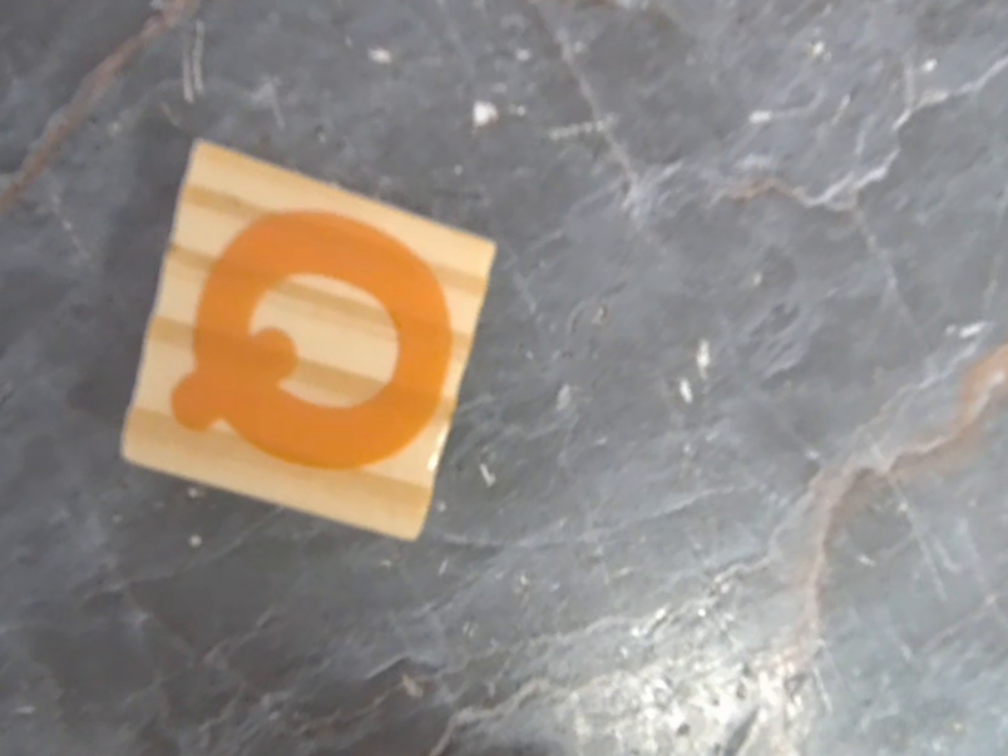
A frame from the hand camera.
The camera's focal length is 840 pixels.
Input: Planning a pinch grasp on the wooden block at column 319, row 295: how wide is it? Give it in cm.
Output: About 2.9 centimetres across.
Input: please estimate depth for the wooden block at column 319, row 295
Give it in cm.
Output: Close to 8.0 centimetres.
